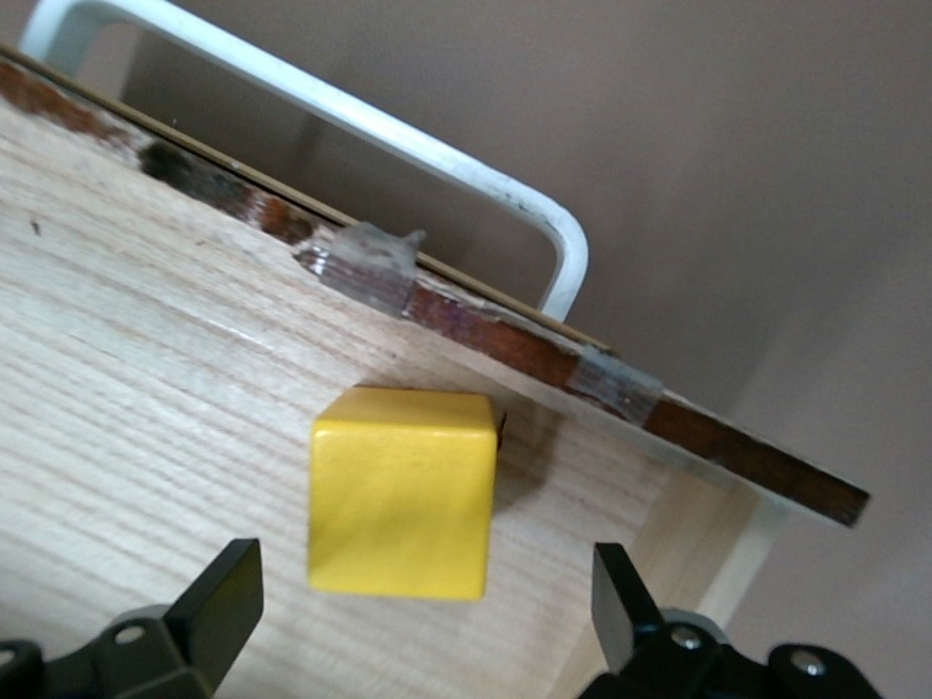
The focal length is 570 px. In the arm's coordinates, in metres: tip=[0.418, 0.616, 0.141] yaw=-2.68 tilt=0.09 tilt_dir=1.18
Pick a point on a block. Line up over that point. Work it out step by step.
Block: pixel (402, 459)
Where the gripper would land: (432, 556)
Error right in the image ≈ -0.006 m
Error up in the image ≈ 0.033 m
Image right, in the arm's axes = (cos(yaw), sin(yaw)) = (cos(-2.68), sin(-2.68)) = (-0.895, -0.445)
Image up, in the arm's axes = (-sin(yaw), cos(yaw)) = (0.445, -0.895)
Move = error right * image right + error up * image up = -0.006 * (-0.895, -0.445) + 0.033 * (0.445, -0.895) = (0.020, -0.027) m
New position = tip + move = (0.418, 0.616) + (0.020, -0.027) = (0.438, 0.589) m
Length of the move = sqrt(0.020^2 + (-0.027)^2) = 0.034 m
Lined up already (within 0.02 m)? 0.034 >= 0.02, so no
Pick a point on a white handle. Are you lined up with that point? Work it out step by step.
White handle: pixel (63, 28)
Where the gripper would land: (432, 556)
Error right in the image ≈ -0.100 m
Error up in the image ≈ 0.149 m
Image right, in the arm's axes = (cos(yaw), sin(yaw)) = (cos(-2.68), sin(-2.68)) = (-0.895, -0.445)
Image up, in the arm's axes = (-sin(yaw), cos(yaw)) = (0.445, -0.895)
Move = error right * image right + error up * image up = -0.100 * (-0.895, -0.445) + 0.149 * (0.445, -0.895) = (0.156, -0.089) m
New position = tip + move = (0.418, 0.616) + (0.156, -0.089) = (0.574, 0.527) m
Length of the move = sqrt(0.156^2 + (-0.089)^2) = 0.180 m
Lined up (within 0.02 m)? 0.180 >= 0.02, so no
